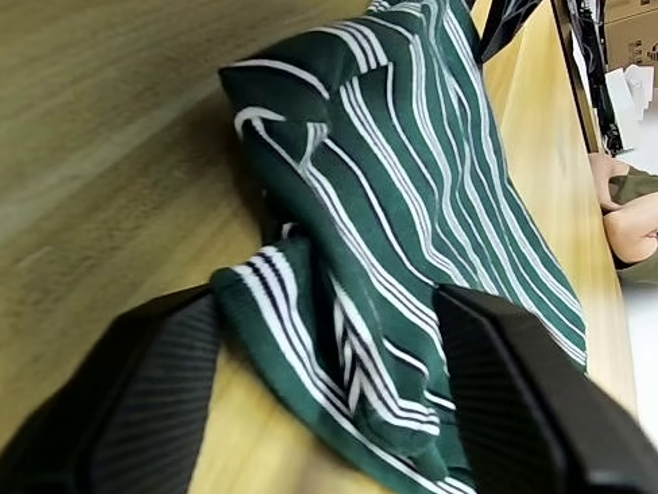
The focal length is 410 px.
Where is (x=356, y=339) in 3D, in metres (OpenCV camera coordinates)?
(0.008, 0.026, 0.113)

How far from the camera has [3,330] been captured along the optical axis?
0.068 meters

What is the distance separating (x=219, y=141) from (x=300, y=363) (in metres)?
0.062

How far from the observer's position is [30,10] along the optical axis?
8.0 cm

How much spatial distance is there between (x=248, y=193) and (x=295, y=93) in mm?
29

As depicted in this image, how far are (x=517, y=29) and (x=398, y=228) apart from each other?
5.84 inches

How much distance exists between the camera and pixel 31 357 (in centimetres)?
7.0

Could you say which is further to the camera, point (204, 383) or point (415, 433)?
point (415, 433)

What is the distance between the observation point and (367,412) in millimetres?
118

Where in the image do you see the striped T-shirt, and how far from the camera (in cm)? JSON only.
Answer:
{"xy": [414, 178], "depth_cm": 16.3}

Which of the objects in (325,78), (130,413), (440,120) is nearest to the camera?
(130,413)

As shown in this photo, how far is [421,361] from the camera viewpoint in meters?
0.140

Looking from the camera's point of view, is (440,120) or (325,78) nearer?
(325,78)

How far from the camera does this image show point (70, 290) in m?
0.076

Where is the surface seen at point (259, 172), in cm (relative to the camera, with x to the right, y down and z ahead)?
(-1.8, -1.9, 10.6)

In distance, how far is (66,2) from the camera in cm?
8.6

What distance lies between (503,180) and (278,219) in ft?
0.617

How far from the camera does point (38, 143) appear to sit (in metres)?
0.077
